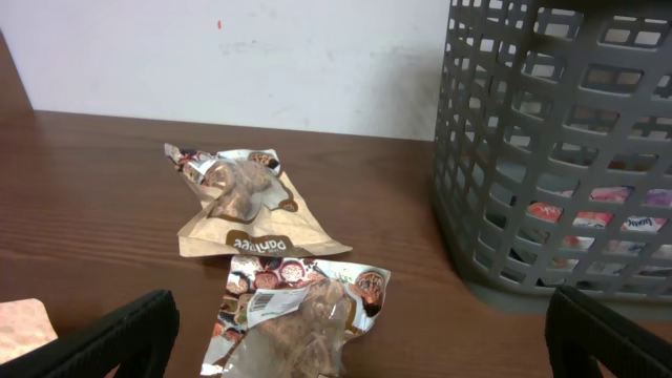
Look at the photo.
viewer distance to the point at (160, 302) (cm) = 8.5
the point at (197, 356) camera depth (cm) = 25.0
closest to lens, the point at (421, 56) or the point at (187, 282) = point at (187, 282)
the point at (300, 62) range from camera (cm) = 55.9
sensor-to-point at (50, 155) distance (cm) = 48.0
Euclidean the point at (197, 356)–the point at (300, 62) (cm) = 45.6
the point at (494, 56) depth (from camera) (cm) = 23.7
